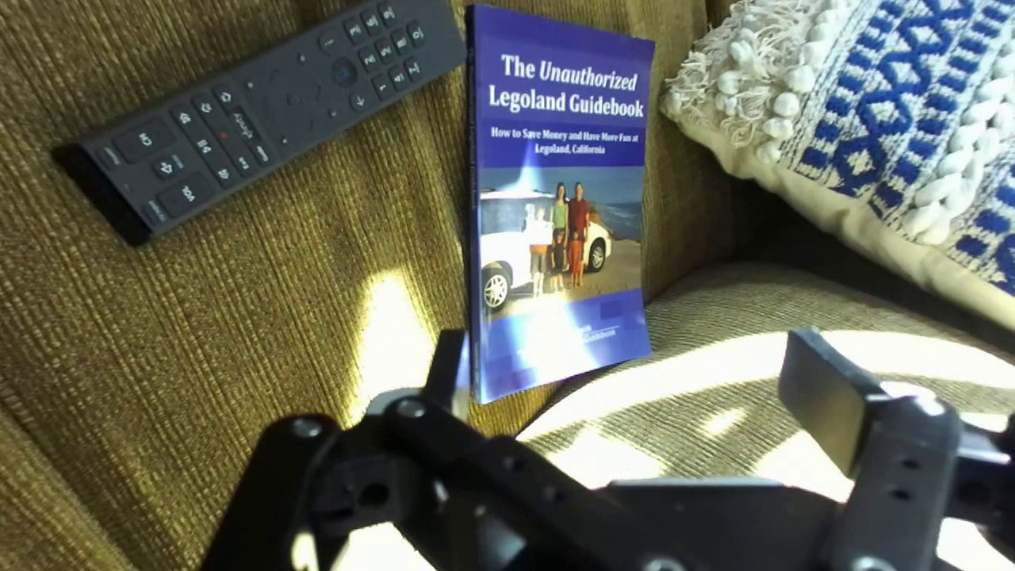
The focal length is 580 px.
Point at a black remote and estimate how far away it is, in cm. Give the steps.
Location: (261, 119)
Edges: (90, 200), (457, 26)
Size in pixels = √((457 − 90)² + (200 − 26)²) = 406 px
Actual size ≈ 18.2 cm
Distance = focal length × actual size / size in pixels = 580 × 18.2 / 406 = 26.0 cm
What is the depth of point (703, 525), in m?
0.09
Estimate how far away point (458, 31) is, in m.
0.30
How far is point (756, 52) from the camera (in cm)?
42.7
